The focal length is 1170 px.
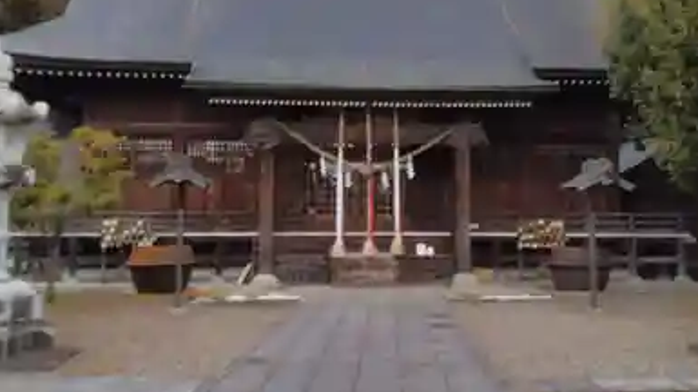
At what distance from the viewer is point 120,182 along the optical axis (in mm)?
20727

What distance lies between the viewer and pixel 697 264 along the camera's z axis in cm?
2540

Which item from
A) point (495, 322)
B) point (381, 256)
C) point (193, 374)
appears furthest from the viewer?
point (381, 256)

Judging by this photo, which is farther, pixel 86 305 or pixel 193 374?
pixel 86 305

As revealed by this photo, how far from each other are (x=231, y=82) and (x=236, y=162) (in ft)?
8.39

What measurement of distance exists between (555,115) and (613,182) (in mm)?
3563

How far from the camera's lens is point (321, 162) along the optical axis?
24.1m

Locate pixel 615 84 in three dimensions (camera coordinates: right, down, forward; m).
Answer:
(4.94, -2.07, 21.50)

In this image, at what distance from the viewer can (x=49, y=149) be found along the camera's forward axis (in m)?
17.6

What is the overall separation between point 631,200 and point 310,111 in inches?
299

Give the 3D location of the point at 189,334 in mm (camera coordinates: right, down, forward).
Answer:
(-1915, 1662, 14139)

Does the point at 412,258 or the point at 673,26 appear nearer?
the point at 673,26

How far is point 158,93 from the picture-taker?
24444 mm

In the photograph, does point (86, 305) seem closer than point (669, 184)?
Yes

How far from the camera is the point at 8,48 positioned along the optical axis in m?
23.0

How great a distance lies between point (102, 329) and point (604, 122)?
1379cm

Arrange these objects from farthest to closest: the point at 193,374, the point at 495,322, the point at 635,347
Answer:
the point at 495,322 → the point at 635,347 → the point at 193,374

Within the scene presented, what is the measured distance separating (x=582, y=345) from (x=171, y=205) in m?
13.2

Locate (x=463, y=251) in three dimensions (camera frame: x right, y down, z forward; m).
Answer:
(2.21, 1.07, 22.60)

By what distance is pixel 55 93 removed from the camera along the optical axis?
2430cm

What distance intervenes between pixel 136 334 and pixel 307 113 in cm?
1032

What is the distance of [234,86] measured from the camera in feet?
73.7

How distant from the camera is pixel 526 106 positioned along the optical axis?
918 inches
